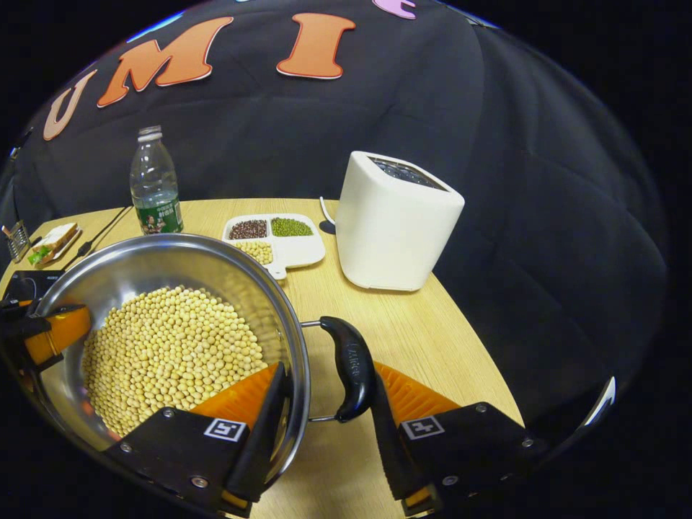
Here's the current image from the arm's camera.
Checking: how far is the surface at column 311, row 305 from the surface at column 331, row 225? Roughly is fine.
The distance is about 233mm.
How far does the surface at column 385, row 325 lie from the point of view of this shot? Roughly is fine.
The camera is 250mm from the surface at column 385, row 325.
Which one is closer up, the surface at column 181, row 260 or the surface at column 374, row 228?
Closer: the surface at column 181, row 260
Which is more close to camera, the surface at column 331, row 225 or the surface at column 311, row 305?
That's the surface at column 311, row 305.
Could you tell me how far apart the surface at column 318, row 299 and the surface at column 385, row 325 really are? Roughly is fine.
About 82mm, straight-line.
